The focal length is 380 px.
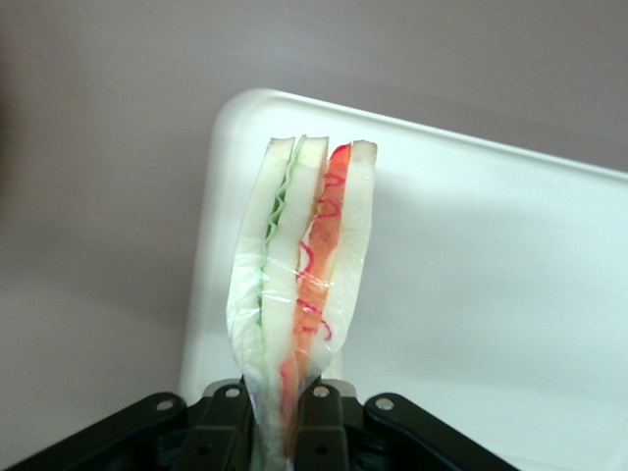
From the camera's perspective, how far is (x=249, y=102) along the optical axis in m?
0.252

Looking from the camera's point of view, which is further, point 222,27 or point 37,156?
point 37,156

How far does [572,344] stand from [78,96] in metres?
0.401

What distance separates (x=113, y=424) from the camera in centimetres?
10.1

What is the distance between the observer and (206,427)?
9.5 centimetres

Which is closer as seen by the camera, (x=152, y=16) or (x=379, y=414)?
(x=379, y=414)

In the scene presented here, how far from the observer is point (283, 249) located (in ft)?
0.425

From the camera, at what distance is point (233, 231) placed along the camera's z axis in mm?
275

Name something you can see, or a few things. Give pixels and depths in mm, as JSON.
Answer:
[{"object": "sandwich", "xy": [305, 285], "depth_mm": 126}, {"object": "tray", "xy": [510, 293], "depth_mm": 280}]

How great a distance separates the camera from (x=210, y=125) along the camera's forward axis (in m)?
0.257

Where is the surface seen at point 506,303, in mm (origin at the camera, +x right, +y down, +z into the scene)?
(142, 47, 282)

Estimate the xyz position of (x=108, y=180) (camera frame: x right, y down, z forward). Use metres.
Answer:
(-0.149, -0.044, 0.271)

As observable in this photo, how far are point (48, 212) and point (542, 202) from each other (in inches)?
13.94

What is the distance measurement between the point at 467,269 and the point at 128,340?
272 mm

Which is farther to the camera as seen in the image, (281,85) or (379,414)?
(281,85)

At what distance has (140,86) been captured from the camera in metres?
0.253

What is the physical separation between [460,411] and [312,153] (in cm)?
27.1

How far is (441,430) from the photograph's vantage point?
3.88 inches
